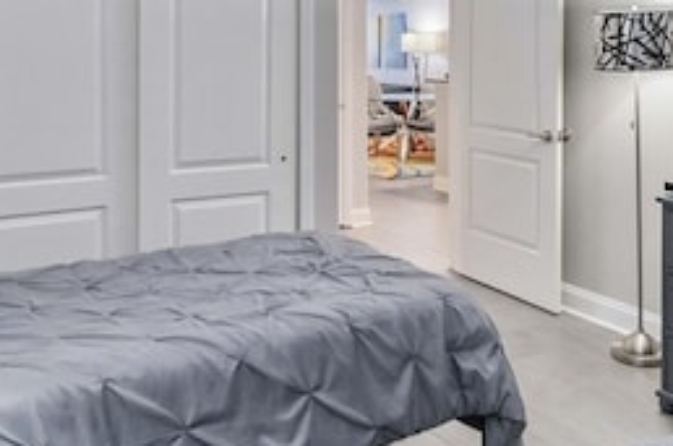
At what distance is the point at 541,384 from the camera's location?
11.9ft

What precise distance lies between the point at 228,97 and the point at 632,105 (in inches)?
76.5

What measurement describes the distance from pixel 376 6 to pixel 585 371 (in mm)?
10188

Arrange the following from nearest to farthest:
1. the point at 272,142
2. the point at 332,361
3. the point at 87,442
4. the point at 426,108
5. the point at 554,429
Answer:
the point at 87,442
the point at 332,361
the point at 554,429
the point at 272,142
the point at 426,108

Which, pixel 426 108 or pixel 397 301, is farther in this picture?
pixel 426 108

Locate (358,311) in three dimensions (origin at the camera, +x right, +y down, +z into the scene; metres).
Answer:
(0.06, 0.24, 2.40)

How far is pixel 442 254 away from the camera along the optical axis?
18.8 feet

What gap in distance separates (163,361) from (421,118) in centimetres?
867

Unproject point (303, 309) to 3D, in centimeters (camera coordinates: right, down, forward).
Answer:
(-9, 23, 239)

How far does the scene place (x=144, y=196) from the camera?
3.63 meters

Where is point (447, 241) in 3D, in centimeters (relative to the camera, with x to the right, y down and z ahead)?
(80, 11, 607)

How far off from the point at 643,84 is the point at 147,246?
2412 mm

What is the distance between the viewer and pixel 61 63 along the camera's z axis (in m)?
3.36

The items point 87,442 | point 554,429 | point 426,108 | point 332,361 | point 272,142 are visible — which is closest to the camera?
point 87,442

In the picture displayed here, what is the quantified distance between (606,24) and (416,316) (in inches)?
76.8

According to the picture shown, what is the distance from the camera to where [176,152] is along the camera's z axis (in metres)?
3.66

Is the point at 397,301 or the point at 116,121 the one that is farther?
the point at 116,121

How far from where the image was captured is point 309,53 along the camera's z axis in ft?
12.6

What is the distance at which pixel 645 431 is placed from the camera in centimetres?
322

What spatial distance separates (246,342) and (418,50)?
9.32m

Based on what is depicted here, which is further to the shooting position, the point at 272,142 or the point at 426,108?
the point at 426,108

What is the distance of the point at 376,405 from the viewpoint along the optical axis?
2376mm

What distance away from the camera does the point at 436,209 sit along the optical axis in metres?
7.26
